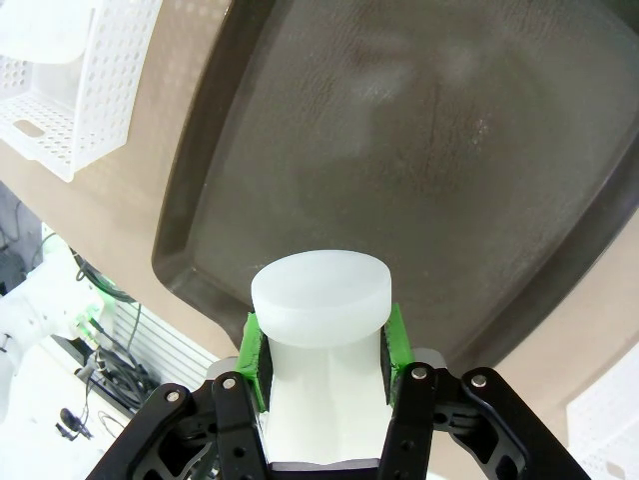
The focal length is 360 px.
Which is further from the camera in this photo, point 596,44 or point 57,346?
point 57,346

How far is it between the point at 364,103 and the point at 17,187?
0.47 metres

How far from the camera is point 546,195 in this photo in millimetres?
204

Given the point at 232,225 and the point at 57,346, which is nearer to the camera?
the point at 232,225

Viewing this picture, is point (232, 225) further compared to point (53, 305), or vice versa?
point (53, 305)

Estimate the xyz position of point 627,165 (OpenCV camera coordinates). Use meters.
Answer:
(0.203, -0.056, 0.172)

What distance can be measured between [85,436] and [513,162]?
4.433 ft

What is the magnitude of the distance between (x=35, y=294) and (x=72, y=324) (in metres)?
0.10

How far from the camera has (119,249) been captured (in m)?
0.34

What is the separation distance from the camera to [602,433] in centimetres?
22.9

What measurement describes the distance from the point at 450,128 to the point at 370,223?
0.280ft

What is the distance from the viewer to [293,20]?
0.20 meters

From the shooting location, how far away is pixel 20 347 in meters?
0.43

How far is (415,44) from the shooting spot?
188mm

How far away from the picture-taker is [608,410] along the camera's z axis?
23.4cm

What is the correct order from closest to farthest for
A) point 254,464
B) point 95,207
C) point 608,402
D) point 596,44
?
point 254,464 → point 596,44 → point 608,402 → point 95,207

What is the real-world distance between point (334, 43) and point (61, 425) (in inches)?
54.20

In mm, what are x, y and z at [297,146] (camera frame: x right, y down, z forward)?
(-16, -70, 240)

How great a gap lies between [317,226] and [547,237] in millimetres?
167

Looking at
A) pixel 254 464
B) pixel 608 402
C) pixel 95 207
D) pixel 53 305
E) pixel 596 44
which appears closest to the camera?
pixel 254 464

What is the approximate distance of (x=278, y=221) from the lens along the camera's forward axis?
271 mm

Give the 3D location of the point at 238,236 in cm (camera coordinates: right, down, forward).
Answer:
(-6.7, -1.1, 28.8)

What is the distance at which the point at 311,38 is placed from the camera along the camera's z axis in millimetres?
203
